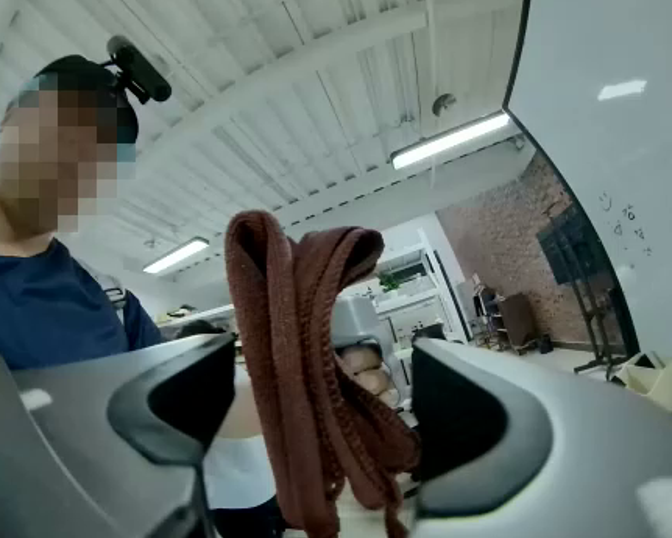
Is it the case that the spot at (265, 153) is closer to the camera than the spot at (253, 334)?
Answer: No
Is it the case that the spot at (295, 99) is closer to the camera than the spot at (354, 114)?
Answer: Yes
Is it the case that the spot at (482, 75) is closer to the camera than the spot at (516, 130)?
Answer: Yes
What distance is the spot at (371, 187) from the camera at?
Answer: About 2.76 m
